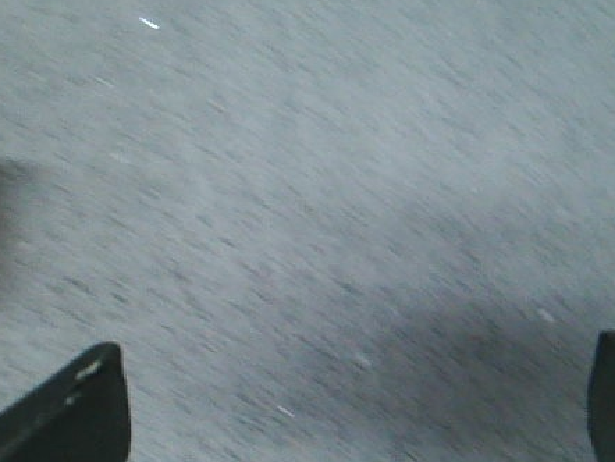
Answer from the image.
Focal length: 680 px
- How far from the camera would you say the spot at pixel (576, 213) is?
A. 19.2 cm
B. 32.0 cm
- B
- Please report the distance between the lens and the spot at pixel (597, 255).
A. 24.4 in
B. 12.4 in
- B
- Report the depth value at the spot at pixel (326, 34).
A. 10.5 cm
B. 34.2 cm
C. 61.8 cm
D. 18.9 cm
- B
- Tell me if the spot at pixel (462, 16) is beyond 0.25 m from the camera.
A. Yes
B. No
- A
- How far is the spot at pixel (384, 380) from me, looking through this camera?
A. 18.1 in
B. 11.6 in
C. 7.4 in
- B
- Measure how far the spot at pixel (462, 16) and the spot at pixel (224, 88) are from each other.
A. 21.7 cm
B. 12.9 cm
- B
